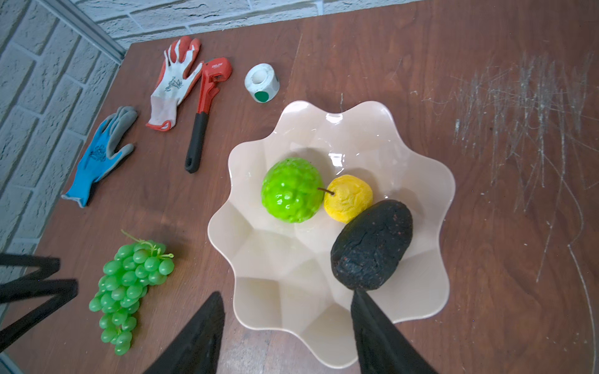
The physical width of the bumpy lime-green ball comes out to 69 mm.
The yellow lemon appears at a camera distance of 216 mm.
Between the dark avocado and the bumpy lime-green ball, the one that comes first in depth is the dark avocado.
